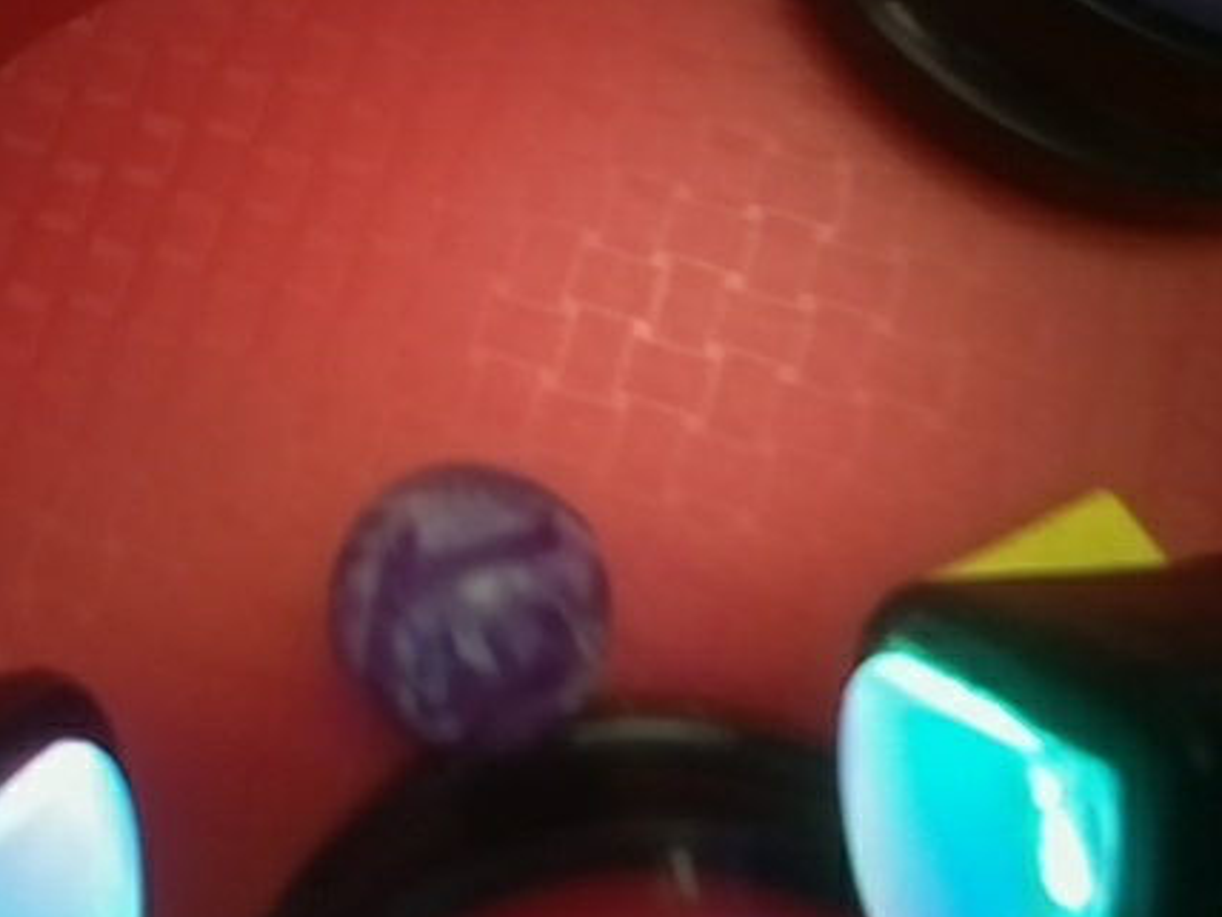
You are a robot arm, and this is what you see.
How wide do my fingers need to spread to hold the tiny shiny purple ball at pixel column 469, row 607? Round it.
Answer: 0.03 m
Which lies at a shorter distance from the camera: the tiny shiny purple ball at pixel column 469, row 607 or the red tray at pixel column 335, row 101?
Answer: The tiny shiny purple ball
